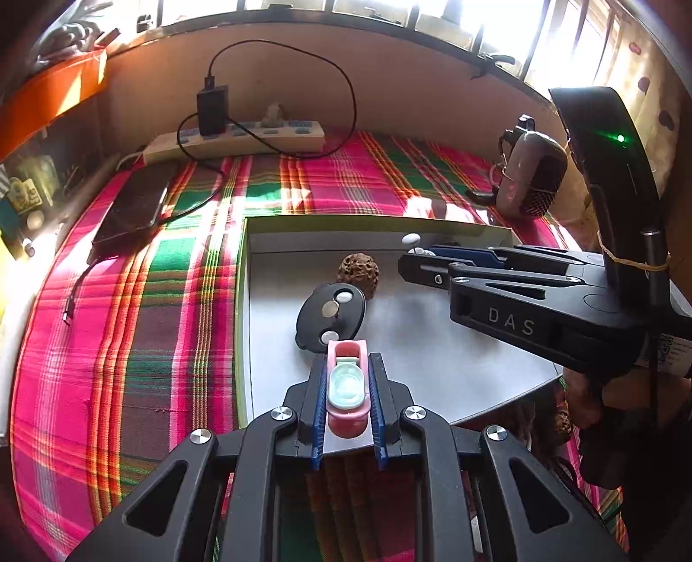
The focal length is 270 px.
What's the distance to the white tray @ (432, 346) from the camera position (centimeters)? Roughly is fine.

17 centimeters

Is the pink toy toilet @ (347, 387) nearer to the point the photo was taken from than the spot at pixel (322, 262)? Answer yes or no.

yes

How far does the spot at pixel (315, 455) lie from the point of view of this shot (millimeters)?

67 millimeters

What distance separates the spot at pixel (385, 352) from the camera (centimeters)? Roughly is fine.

16 centimeters

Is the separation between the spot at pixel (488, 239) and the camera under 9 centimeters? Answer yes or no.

no

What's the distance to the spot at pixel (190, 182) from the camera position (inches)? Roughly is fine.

10 inches

